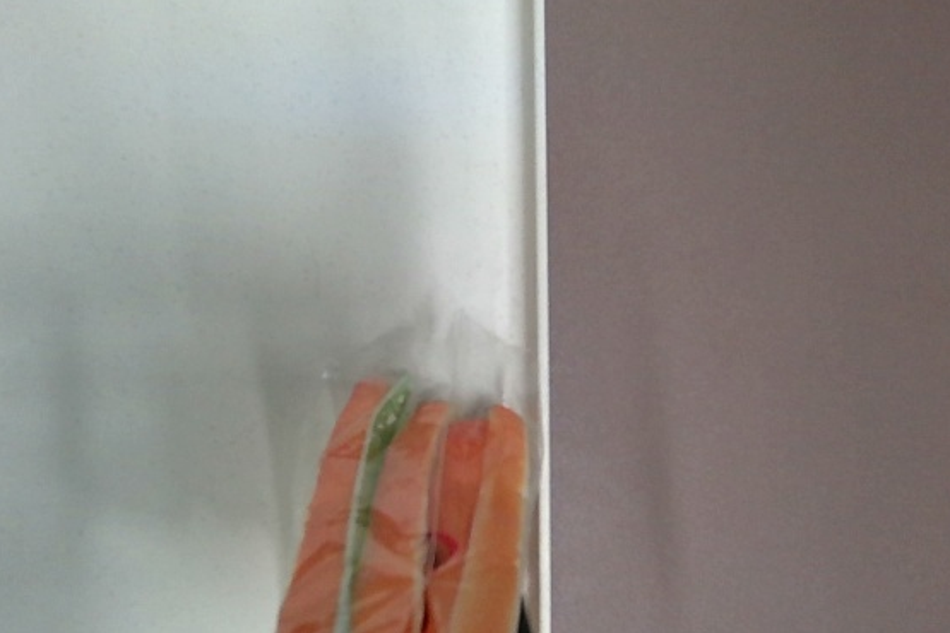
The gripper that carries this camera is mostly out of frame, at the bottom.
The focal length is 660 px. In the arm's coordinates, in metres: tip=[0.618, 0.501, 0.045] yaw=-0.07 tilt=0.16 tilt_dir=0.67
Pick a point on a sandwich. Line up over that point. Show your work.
Sandwich: pixel (406, 582)
Spot straight below the gripper: (414, 620)
Gap right in the picture ≈ -0.002 m
Gap up in the picture ≈ 0.018 m
Picture right, in the arm's axes = (cos(yaw), sin(yaw)) = (cos(-0.07), sin(-0.07)) = (0.998, -0.070)
Picture up, in the arm's axes = (-sin(yaw), cos(yaw)) = (0.070, 0.998)
Move = gap right × picture right + gap up × picture up = -0.002 × (0.998, -0.070) + 0.018 × (0.070, 0.998) = (-0.001, 0.018) m
Goal = tip + move = (0.618, 0.501) + (-0.001, 0.018) = (0.617, 0.519) m
Distance to move = √((-0.001)² + 0.018²) = 0.018 m
Lined up already (within 0.02 m)? 0.018 < 0.02, so yes
